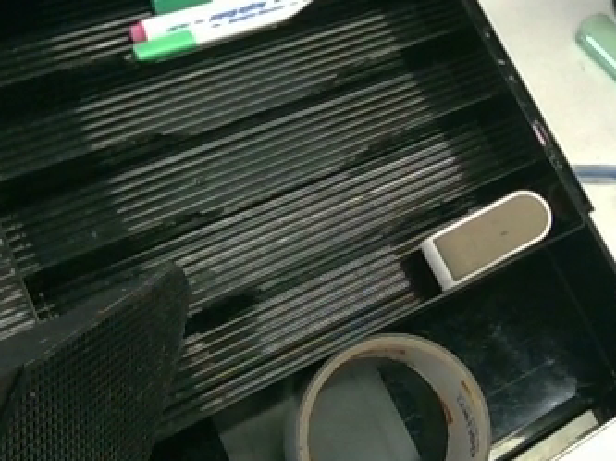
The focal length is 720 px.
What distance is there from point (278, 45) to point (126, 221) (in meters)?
0.123

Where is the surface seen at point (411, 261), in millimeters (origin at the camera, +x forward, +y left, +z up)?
(374, -54, -16)

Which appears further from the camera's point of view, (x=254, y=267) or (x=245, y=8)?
(x=245, y=8)

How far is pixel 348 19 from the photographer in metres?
0.407

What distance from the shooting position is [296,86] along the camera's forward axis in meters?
0.390

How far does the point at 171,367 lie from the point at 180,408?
7.87 inches

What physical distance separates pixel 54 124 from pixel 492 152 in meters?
0.224

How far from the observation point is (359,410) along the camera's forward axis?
1.159ft

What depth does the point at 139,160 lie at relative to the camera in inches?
14.51

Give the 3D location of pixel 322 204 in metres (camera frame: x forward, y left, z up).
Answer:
(0.376, -0.008, 0.014)

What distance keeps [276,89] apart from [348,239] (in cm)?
8.9

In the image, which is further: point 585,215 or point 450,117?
point 450,117

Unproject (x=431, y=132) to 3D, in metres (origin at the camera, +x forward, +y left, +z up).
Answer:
(0.394, -0.069, 0.054)

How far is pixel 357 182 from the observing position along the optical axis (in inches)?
15.02

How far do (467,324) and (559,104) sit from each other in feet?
0.501

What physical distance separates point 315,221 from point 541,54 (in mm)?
183

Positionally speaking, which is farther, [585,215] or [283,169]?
[283,169]

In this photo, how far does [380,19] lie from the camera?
40.9cm

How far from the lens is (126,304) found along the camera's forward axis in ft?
0.414

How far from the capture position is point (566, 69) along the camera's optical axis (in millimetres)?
429

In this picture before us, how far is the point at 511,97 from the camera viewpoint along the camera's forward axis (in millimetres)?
364
